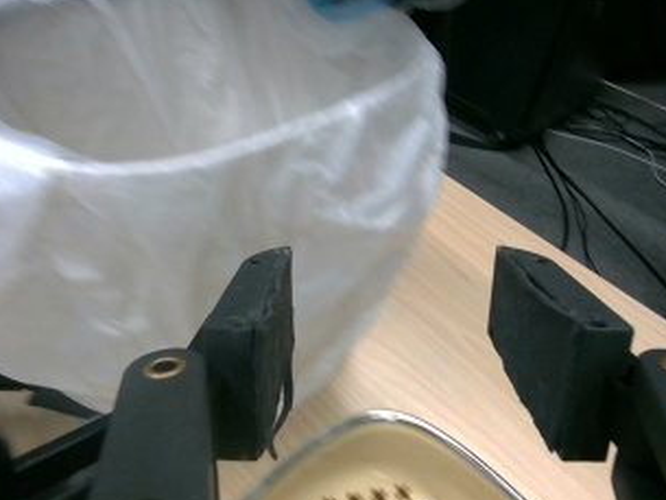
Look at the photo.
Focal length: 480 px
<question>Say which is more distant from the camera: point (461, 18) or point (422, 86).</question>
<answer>Point (461, 18)</answer>
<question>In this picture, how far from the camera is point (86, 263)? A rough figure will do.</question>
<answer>About 167 millimetres</answer>
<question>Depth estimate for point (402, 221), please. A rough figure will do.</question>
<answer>About 211 millimetres</answer>
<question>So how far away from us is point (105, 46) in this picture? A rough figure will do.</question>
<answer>About 277 millimetres</answer>
